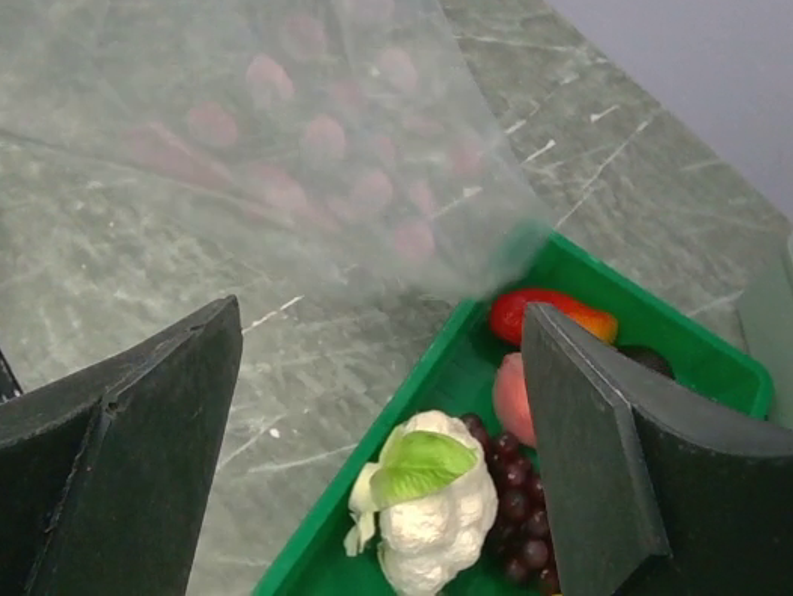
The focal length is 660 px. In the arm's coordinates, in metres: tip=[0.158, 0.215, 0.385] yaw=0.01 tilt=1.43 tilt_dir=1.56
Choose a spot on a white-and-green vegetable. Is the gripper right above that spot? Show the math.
White-and-green vegetable: at (424, 491)
Where the gripper would land: (325, 524)
Gap right in the image ~ 0.053 m
Gap up in the image ~ 0.009 m
Image right, in the arm's axes = (cos(yaw), sin(yaw)) = (cos(0.01), sin(0.01)) = (1.000, 0.010)
Image up, in the arm's axes = (-sin(yaw), cos(yaw)) = (-0.010, 1.000)
Move = gap right * image right + gap up * image up = 0.053 * (1.000, 0.010) + 0.009 * (-0.010, 1.000) = (0.053, 0.010) m
Goal = tip + move = (0.158, 0.215) + (0.053, 0.010) = (0.211, 0.225) m
Distance to move = sqrt(0.053**2 + 0.010**2) = 0.054 m
Lined up (within 0.02 m)? 0.054 >= 0.02, so no
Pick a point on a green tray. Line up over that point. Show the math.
Green tray: at (445, 385)
Where the gripper would land: (325, 524)
Gap right in the image ~ 0.093 m
Gap up in the image ~ 0.117 m
Image right, in the arm's axes = (cos(yaw), sin(yaw)) = (cos(0.01), sin(0.01)) = (1.000, 0.010)
Image up, in the arm's axes = (-sin(yaw), cos(yaw)) = (-0.010, 1.000)
Move = gap right * image right + gap up * image up = 0.093 * (1.000, 0.010) + 0.117 * (-0.010, 1.000) = (0.092, 0.118) m
Goal = tip + move = (0.158, 0.215) + (0.092, 0.118) = (0.250, 0.333) m
Distance to move = sqrt(0.092**2 + 0.118**2) = 0.150 m
Already lined up (within 0.02 m)? 0.150 >= 0.02, so no
